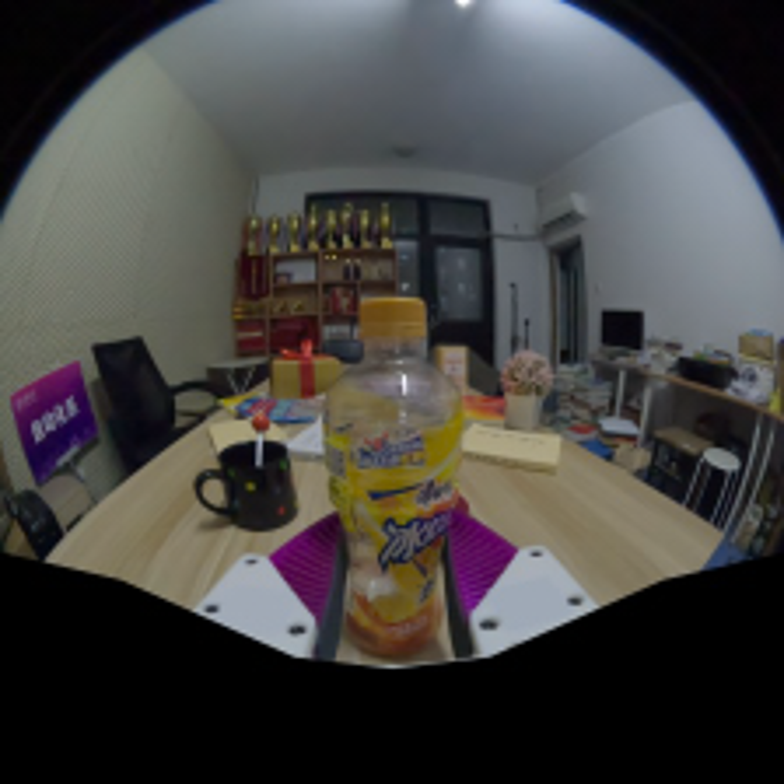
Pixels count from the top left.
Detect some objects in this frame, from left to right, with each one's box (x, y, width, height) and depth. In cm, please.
1. black mug: [196, 441, 102, 91], 28.9 cm
2. beige notebook: [210, 420, 77, 35], 54.6 cm
3. wooden bookshelf: [234, 248, 165, 109], 314.5 cm
4. gold trophy: [245, 214, 17, 42], 296.1 cm
5. gift box: [270, 350, 73, 49], 85.8 cm
6. black office chair: [322, 340, 42, 24], 250.1 cm
7. beige notebook: [462, 424, 98, 48], 46.5 cm
8. black computer monitor: [602, 312, 42, 38], 218.0 cm

